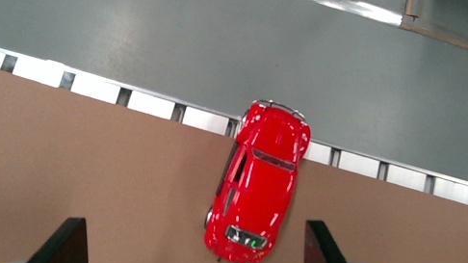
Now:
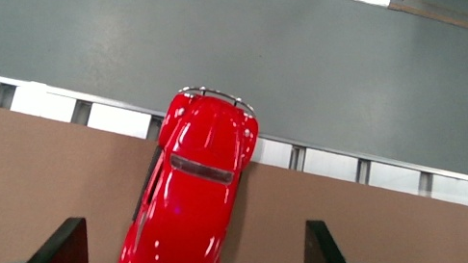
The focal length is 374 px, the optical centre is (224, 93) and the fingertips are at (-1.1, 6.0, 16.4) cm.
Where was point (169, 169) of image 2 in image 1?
[251, 158]
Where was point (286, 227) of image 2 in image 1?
[324, 208]
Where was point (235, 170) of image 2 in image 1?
[295, 163]
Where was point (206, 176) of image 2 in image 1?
[277, 165]
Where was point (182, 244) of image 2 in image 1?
[259, 212]
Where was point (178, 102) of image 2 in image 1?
[254, 110]
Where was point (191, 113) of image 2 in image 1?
[264, 119]
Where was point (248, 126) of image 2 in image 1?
[304, 131]
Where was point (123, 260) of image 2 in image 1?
[212, 222]
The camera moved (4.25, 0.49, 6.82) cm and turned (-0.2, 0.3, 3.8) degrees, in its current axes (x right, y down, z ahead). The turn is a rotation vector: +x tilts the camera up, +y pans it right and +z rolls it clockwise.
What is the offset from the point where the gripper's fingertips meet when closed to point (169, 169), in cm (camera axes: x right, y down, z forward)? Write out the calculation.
Match in image 1: (251, 158)
Lens distortion: small
Corrected for the turn = (251, 158) rotated by (0.2, -0.3, -3.8) degrees = (253, 155)
Shift in x = 253 − 169 = 84 px
Pixels from centre = 253 − 224 = 29 px
Depth = (focal length × move right − pixels from centre × move ahead) ÷ shift = (374 × 4.25 − 29 × 6.82) ÷ 84 = (1589.5 − 197.78) ÷ 84 = 1391.72 ÷ 84 = 16.6 cm
Right of the camera = (x − centre x) × depth ÷ focal length = (169 − 224) × 16.6 ÷ 374 = -2.4 cm
Down from the camera = (y − centre y) × depth ÷ focal length = (169 − 93) × 16.6 ÷ 374 = 3.4 cm
Offset = (right, down, depth) − fingertips = (-2.4, 3.4, 16.6) − (-1.1, 6.0, 16.4) = (-1.3, -2.6, 0.2) cm
Would the fingertips close on that exact spot? no
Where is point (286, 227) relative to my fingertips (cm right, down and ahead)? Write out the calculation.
Match in image 1: (324, 208)
Lens distortion: small
Corrected for the turn = (324, 208) rotated by (0.2, -0.3, -3.8) degrees = (329, 200)
Shift in x = 329 − 286 = 43 px
Pixels from centre = 329 − 224 = 105 px
Depth = (focal length × move right − pixels from centre × move ahead) ÷ shift = (374 × 4.25 − 105 × 6.82) ÷ 43 = (1589.5 − 716.1) ÷ 43 = 873.4 ÷ 43 = 20.3 cm
Right of the camera = (x − centre x) × depth ÷ focal length = (286 − 224) × 20.3 ÷ 374 = 3.4 cm
Down from the camera = (y − centre y) × depth ÷ focal length = (227 − 93) × 20.3 ÷ 374 = 7.3 cm
Offset = (right, down, depth) − fingertips = (3.4, 7.3, 20.3) − (-1.1, 6.0, 16.4) = (4.5, 1.3, 3.9) cm
Would the fingertips close on that exact spot? no
